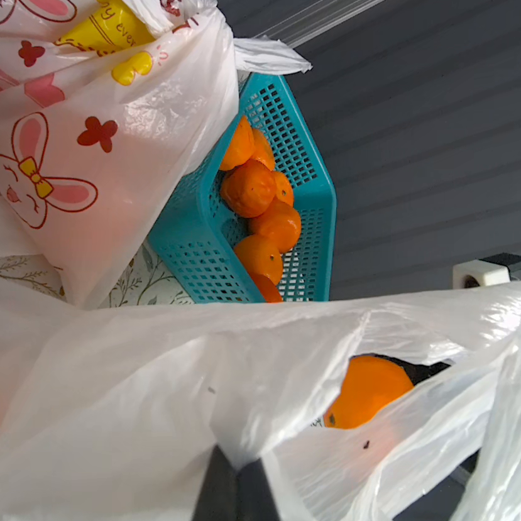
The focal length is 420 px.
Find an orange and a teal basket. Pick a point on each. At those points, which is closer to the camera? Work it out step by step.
Orange: pixel (259, 255), depth ≈ 53.8 cm
Teal basket: pixel (197, 232), depth ≈ 38.6 cm
Comparison: 38.6 < 53.8
Answer: teal basket
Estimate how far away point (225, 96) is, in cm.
32.6
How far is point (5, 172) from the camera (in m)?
0.286
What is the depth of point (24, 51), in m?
0.274
